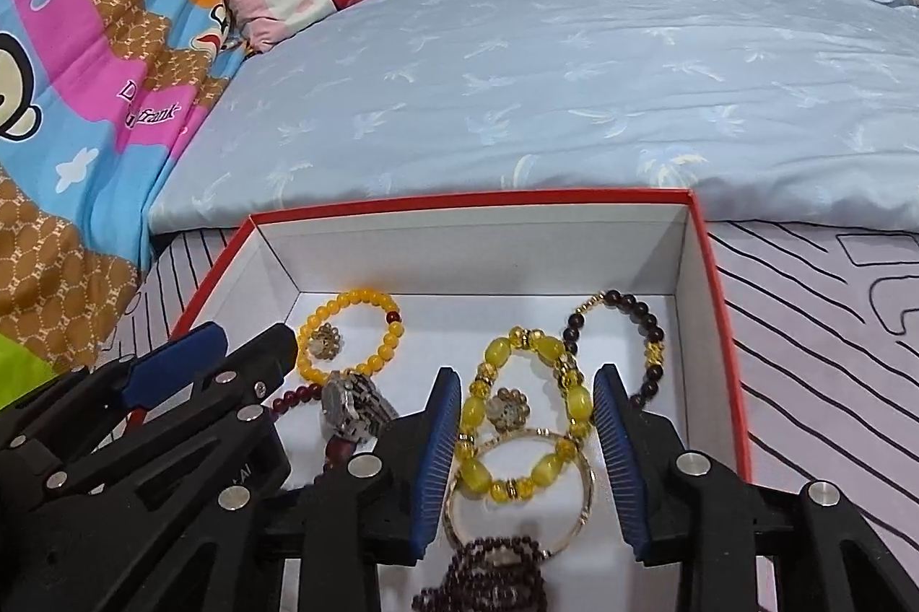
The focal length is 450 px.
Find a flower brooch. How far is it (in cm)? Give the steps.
Pixel: (507, 408)
Edges: (499, 389), (515, 431)
Apparent span = √((515 − 499)² + (431 − 389)²) = 45 px
Physical span ≈ 1.9 cm
Distance from the camera = focal length × physical span / apparent span = 450 × 1.9 / 45 = 19.0 cm
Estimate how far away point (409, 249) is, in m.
0.216
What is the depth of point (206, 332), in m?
0.137
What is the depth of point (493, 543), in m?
0.138
